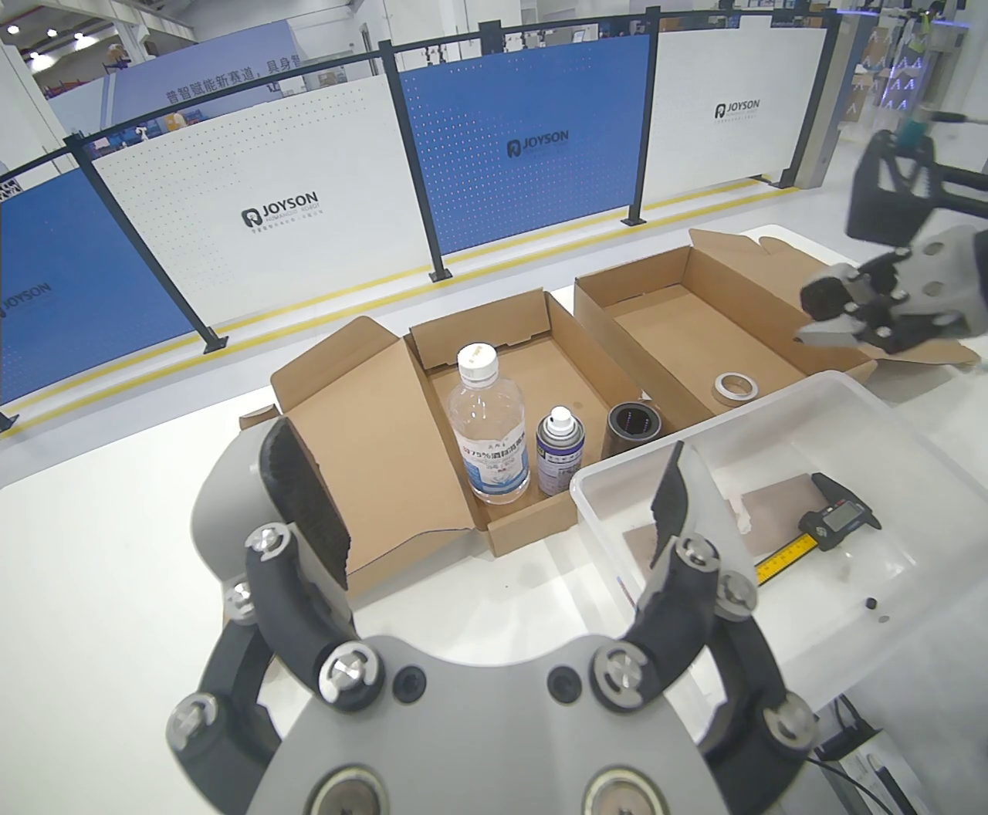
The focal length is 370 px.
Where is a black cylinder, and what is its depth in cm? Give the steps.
Pixel: (628, 428)
Endpoints: (605, 434), (658, 413)
Apparent span = sqrt((658 - 605)^2 + (434 - 413)^2) = 57 px
Physical span ≈ 5.7 cm
Depth = focal length * physical span / apparent span = 370 * 5.7 / 57 = 37.0 cm
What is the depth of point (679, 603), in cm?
7.3
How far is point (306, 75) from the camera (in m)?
1.661
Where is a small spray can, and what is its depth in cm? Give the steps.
Pixel: (556, 451)
Endpoints: (536, 451), (583, 451)
Apparent span = 583 - 536 = 47 px
Physical span ≈ 4.2 cm
Depth = focal length * physical span / apparent span = 370 * 4.2 / 47 = 33.1 cm
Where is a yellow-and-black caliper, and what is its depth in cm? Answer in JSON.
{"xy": [826, 525], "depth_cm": 32.5}
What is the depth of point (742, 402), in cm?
44.0
